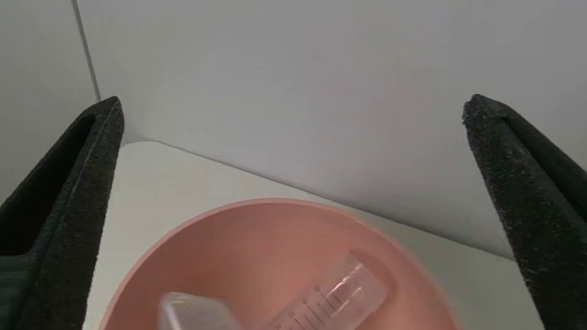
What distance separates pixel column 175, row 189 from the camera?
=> 33.3 cm
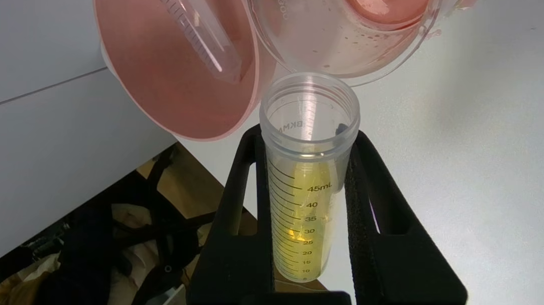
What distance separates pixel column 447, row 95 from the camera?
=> 21.8 cm
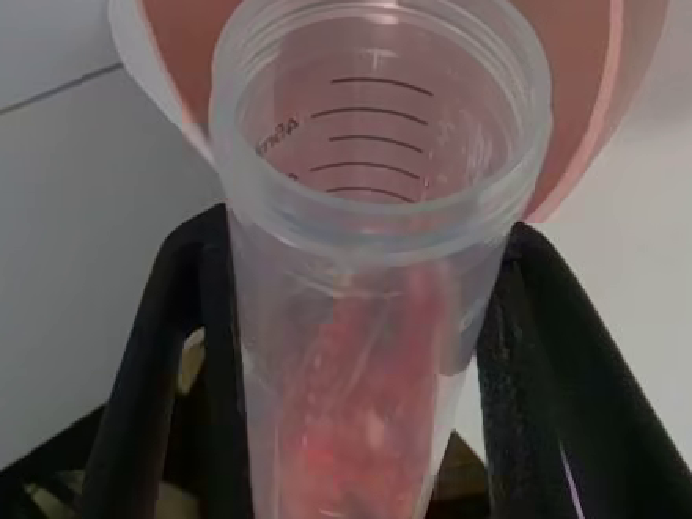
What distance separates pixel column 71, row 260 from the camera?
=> 57.6 cm
